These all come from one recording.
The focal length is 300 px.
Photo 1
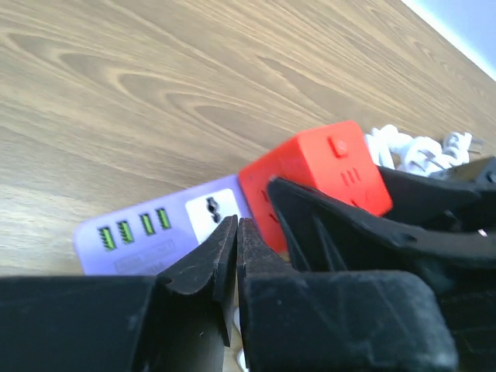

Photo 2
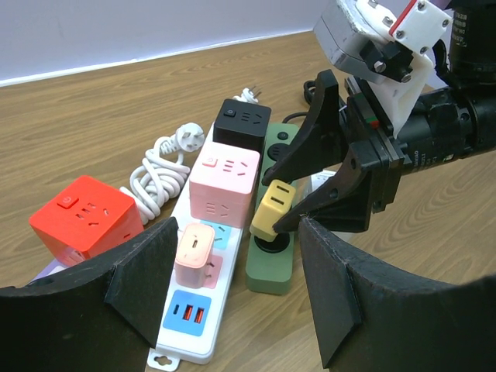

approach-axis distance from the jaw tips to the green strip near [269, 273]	4 centimeters
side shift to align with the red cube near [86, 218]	left 12 centimeters
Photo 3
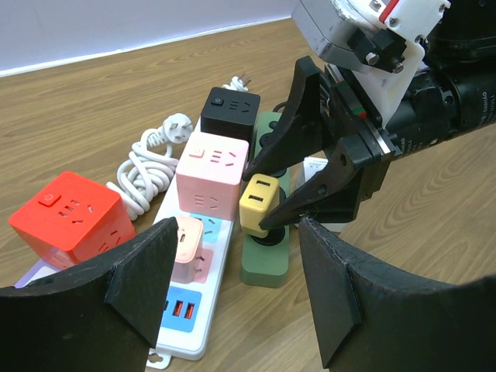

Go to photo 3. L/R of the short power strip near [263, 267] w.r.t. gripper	right
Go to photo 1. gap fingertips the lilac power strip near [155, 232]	5 centimeters
